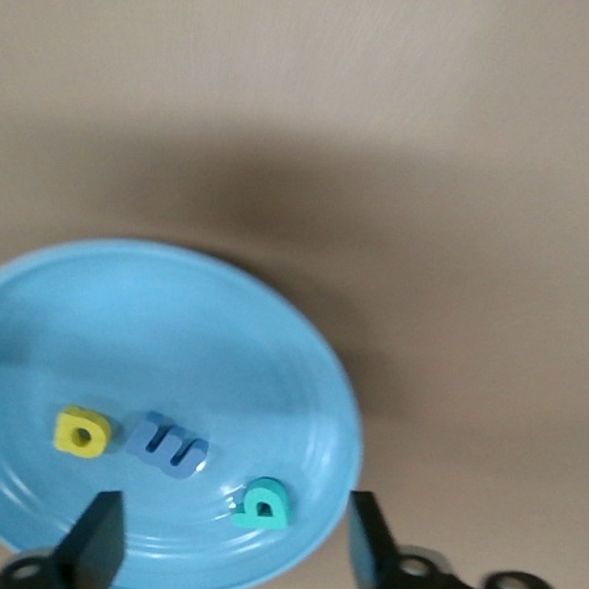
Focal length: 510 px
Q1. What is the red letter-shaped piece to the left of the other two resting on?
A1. It's yellow, and on a plate.

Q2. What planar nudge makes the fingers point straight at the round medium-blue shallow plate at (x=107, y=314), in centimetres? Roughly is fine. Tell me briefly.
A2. The move is 6 centimetres left and 6 centimetres up.

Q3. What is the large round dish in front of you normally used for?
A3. It is normally used for holding or serving food.

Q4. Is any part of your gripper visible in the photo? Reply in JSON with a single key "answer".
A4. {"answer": "yes"}

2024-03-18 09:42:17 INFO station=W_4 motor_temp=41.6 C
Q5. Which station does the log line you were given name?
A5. The log line names station W_4.

